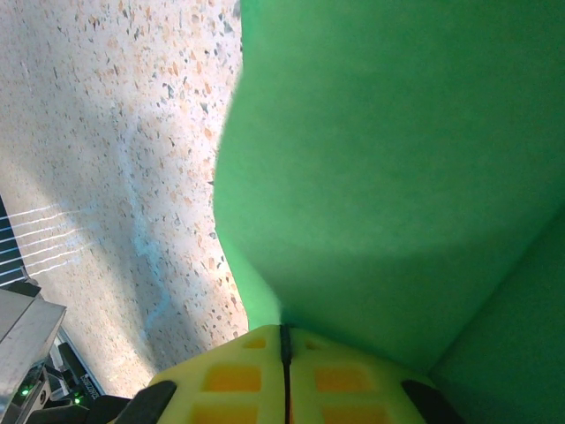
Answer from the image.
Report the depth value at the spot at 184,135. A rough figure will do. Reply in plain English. The estimated depth of the spot at 184,135 from the camera is 101 mm.
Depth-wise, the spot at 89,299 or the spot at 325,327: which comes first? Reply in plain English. Comparing how far the spot at 89,299 and the spot at 325,327 are from the camera, the nearer is the spot at 325,327.
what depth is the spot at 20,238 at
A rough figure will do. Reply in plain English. In camera coordinates, the spot at 20,238 has a depth of 471 mm.
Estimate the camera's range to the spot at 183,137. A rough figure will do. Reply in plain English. By my estimate, the spot at 183,137 is 102 mm from the camera.
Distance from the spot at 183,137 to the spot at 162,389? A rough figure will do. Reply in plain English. The spot at 162,389 and the spot at 183,137 sit about 69 mm from each other.
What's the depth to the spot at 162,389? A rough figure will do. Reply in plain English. The camera is separated from the spot at 162,389 by 60 mm.
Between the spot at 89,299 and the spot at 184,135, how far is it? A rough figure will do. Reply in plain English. The spot at 89,299 lies at a distance from the spot at 184,135 of about 224 mm.
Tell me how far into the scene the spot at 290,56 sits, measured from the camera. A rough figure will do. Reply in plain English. The spot at 290,56 appears at a camera distance of 65 mm.
